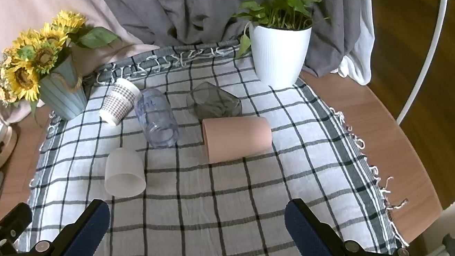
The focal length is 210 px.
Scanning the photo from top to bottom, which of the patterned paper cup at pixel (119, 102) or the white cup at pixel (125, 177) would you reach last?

The white cup

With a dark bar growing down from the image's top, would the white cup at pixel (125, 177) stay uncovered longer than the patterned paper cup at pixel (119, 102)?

Yes

